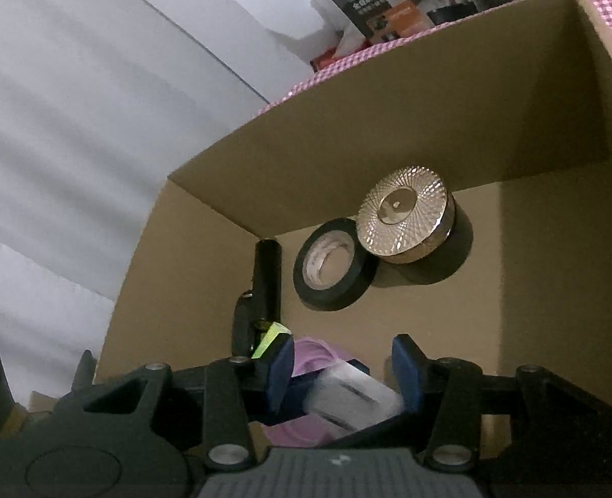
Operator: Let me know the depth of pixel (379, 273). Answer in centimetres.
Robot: It's roughly 24.6 centimetres from the lens.
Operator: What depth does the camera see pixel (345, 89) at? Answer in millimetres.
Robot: Close to 189 millimetres.
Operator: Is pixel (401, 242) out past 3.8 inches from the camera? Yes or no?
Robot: Yes.
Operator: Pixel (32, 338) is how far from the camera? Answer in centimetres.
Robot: 87.8 centimetres.
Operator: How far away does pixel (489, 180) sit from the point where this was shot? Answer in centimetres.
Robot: Estimated at 21.4 centimetres.
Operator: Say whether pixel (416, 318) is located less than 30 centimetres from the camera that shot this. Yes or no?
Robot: Yes.
